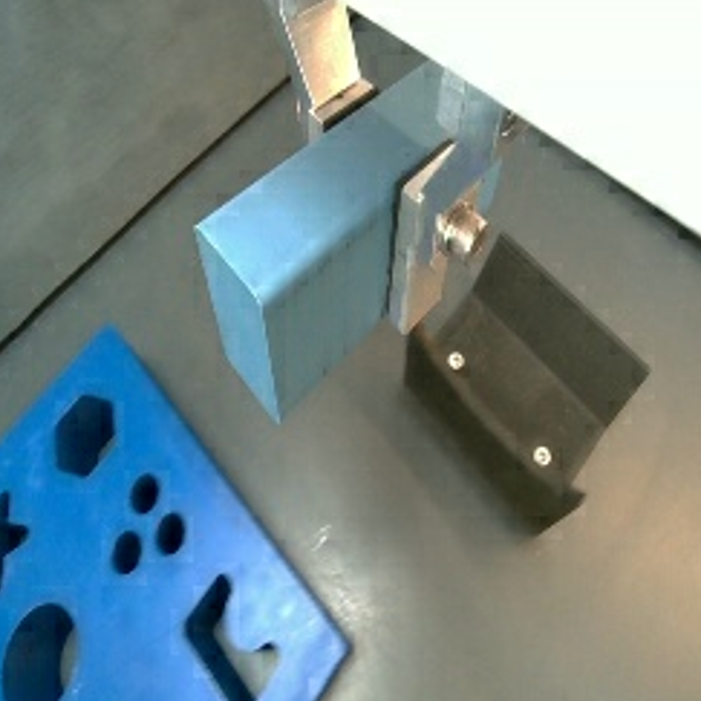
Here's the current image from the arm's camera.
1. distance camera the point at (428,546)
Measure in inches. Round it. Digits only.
12
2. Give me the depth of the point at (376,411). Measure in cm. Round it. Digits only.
33
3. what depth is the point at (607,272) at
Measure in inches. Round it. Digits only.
14
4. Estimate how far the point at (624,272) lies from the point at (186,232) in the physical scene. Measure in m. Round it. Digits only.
0.37
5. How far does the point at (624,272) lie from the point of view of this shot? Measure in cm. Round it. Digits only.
36
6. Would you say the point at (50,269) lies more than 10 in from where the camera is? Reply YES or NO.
YES
